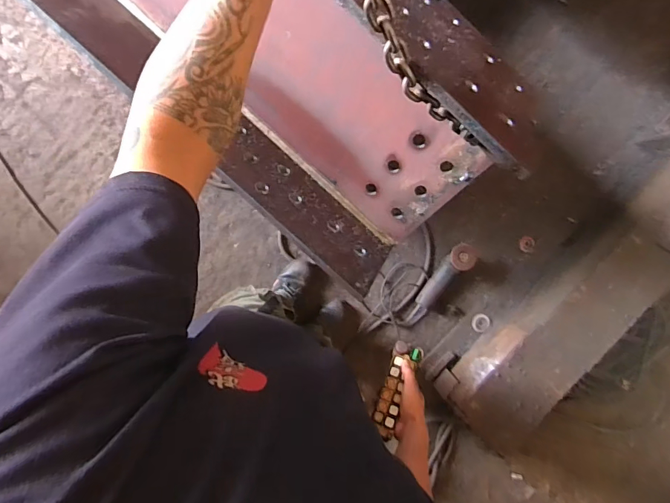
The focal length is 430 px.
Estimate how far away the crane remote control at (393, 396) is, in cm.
79.5
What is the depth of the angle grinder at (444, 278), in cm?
152.5
